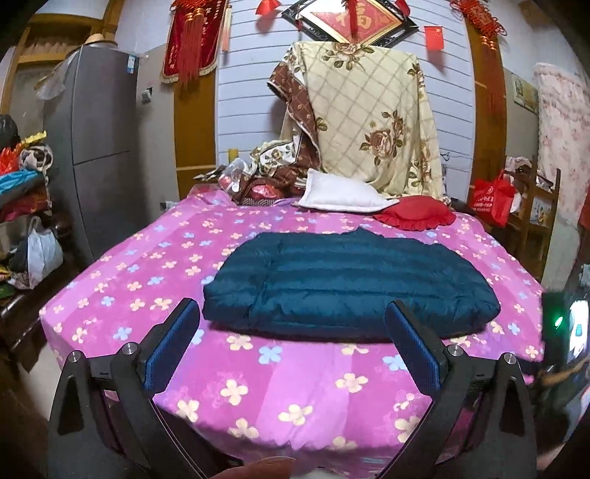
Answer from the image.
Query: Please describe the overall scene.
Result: The scene is an indoor room dominated by a surface covered with a pink floral sheet, on which lie a dark teal quilted item, a white pillow and a red item, with a patterned blanket draped at the back. A tall grey cabinet-like appliance and a pile of assorted belongings are on the left, a wooden chair holding a red bag is on the right, and red decorations hang on the wall. Two dark gripper fingers with blue pads extend into the foreground.
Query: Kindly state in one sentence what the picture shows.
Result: The picture shows a gripper with blue-padded fingers in front of a pink floral-covered bed bearing a dark teal quilted item, in a room with red wall decorations.
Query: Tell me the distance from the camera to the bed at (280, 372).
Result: 29.1 cm
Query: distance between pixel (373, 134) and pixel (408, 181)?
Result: 32.4 cm
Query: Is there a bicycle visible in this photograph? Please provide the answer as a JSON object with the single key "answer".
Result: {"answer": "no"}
